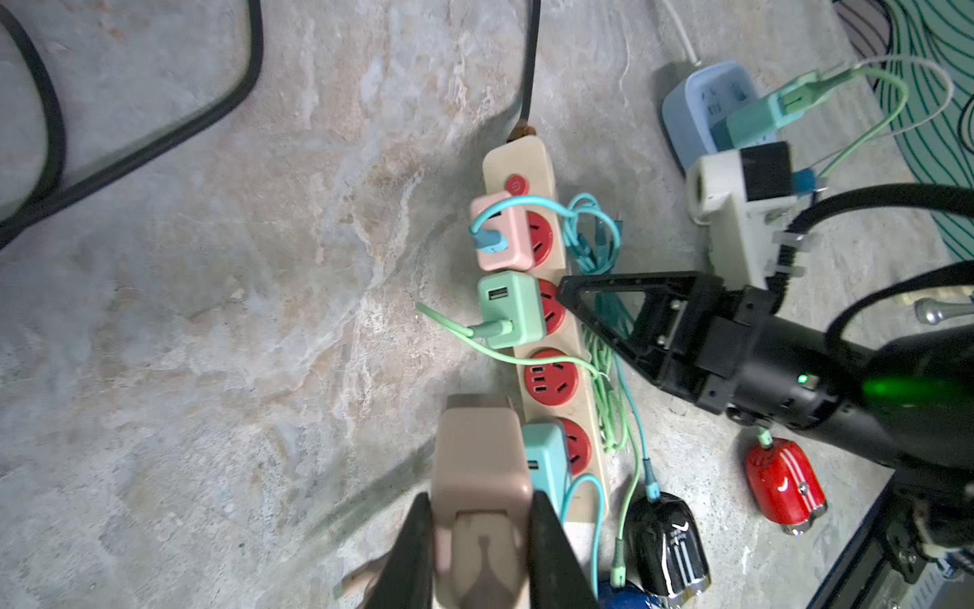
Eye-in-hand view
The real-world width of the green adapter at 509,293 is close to 4 cm.
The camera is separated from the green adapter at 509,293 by 20 cm.
